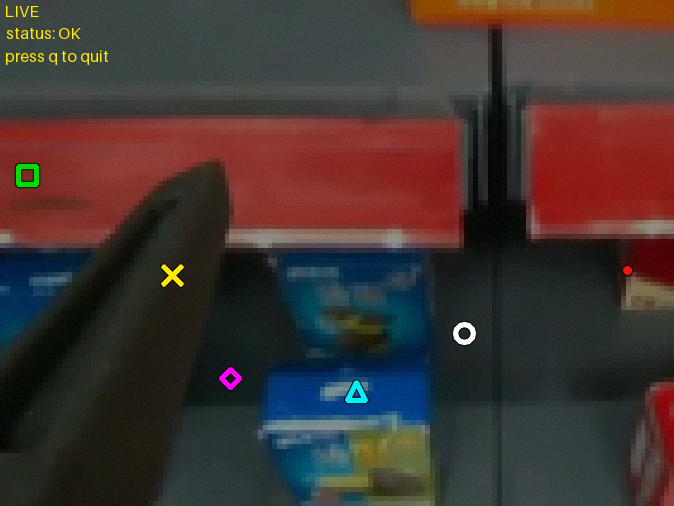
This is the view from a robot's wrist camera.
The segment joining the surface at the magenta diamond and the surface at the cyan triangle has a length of 7.1 in.
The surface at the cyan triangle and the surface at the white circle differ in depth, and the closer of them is the surface at the cyan triangle.
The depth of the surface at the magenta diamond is 26.9 in.
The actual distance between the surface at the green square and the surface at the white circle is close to 17.6 in.
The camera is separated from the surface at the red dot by 25.0 in.
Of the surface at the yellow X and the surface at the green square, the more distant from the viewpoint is the surface at the green square.
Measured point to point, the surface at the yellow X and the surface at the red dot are 22.8 in apart.
